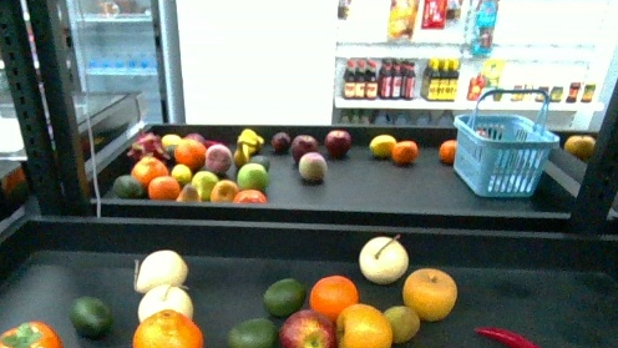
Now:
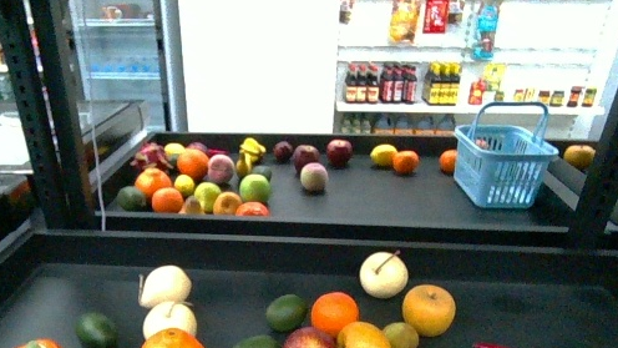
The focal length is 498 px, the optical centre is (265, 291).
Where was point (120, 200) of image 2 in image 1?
[116, 188]
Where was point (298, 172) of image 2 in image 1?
[296, 162]
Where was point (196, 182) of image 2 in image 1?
[193, 172]
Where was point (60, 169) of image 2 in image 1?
[55, 156]
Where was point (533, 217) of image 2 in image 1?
[535, 205]
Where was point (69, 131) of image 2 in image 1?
[64, 119]
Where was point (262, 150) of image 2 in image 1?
[260, 141]
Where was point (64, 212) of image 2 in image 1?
[59, 199]
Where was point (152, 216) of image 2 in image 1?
[148, 203]
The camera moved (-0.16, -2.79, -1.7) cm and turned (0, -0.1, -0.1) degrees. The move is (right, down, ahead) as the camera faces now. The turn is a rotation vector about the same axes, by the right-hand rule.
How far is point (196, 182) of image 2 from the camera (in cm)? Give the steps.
Same point in image 1: (193, 172)
Lens distortion: small
With the camera's turn undone = (193, 172) rotated by (0, 0.1, 0.1) degrees = (194, 172)
Parallax in y = 172 − 182 = -10 px
Pixels from centre = 172 − 291 = -119 px
Depth = (focal length × move down − pixels from centre × move ahead) ÷ parallax = (498 × (-2.79) − (-119) × (-1.7)) ÷ (-10) = (-1389.42 − 202.3) ÷ (-10) = -1591.72 ÷ (-10) = 159.2 cm
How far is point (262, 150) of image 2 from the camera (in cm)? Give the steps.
Same point in image 1: (260, 141)
Lens distortion: small
With the camera's turn undone = (260, 141) rotated by (0, 0.1, 0.1) degrees = (261, 141)
Parallax in y = 141 − 150 = -9 px, too small to triangulate
Depth by eye ≈ 177.8 cm
